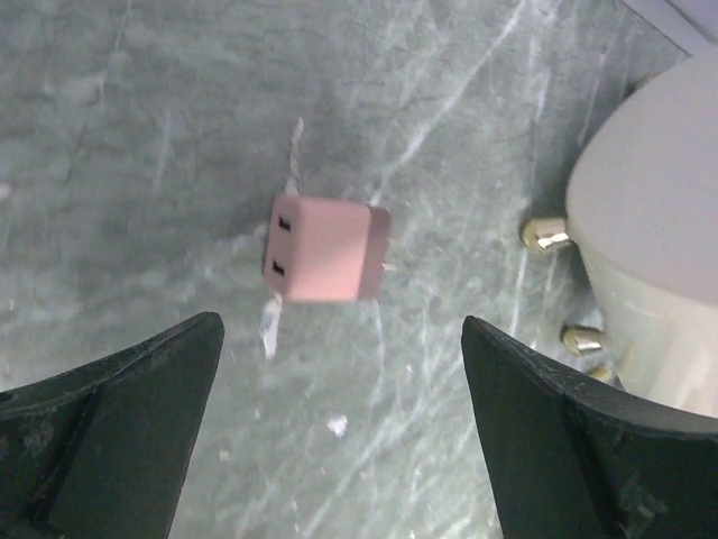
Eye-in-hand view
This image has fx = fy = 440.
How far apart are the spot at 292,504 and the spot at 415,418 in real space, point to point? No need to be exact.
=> 9cm
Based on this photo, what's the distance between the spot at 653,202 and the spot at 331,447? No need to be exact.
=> 21cm
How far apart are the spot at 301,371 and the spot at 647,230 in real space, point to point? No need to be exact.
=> 18cm
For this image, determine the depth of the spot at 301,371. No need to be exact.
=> 21cm
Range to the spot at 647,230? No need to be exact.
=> 21cm
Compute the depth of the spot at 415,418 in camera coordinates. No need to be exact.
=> 28cm
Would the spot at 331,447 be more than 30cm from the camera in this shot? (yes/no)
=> No
